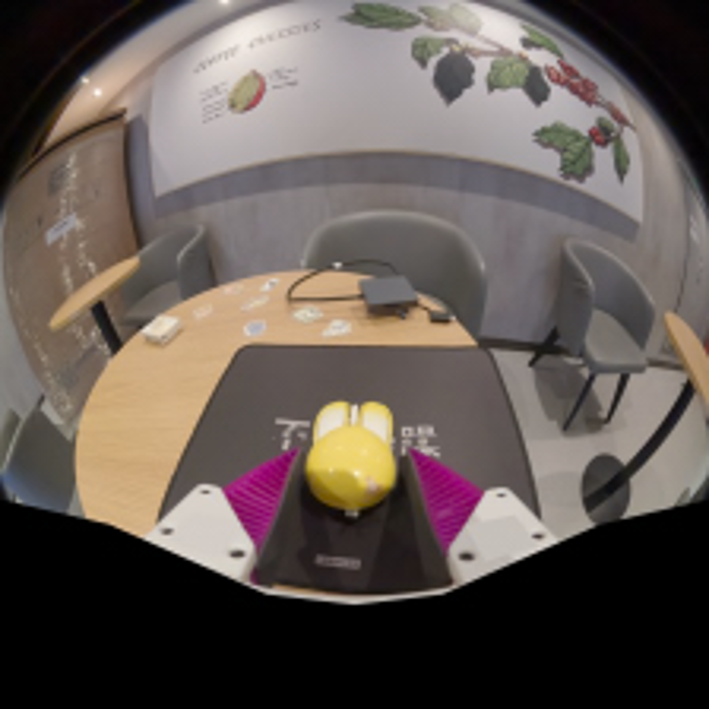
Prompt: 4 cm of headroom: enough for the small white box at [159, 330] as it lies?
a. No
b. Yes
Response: b

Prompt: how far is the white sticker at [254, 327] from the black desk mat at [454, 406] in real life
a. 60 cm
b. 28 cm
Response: b

